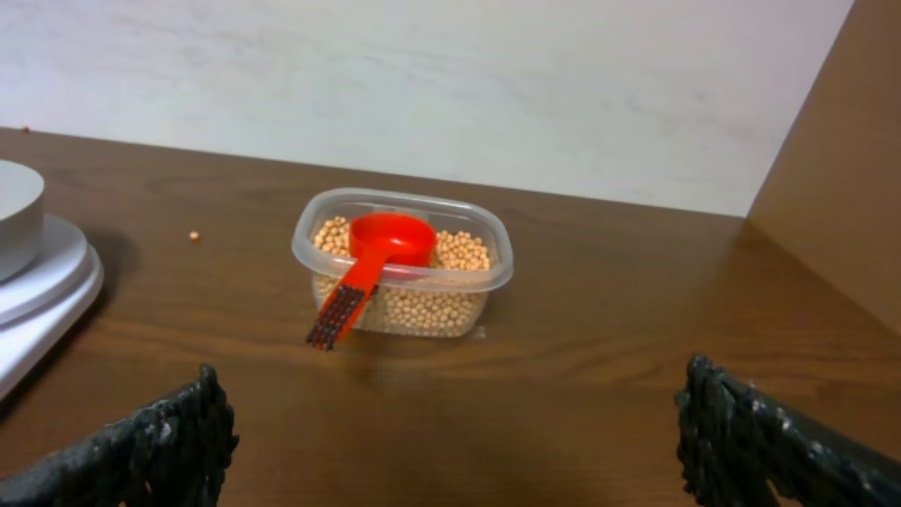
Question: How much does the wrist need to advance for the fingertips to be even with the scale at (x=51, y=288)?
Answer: 6.8 inches

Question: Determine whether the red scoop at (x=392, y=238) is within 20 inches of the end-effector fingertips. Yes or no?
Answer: yes

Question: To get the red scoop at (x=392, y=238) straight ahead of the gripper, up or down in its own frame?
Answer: down

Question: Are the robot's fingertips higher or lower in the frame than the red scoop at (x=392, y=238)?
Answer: lower

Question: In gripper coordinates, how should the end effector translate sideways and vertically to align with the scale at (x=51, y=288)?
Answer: 9.7 inches left, 2.6 inches down

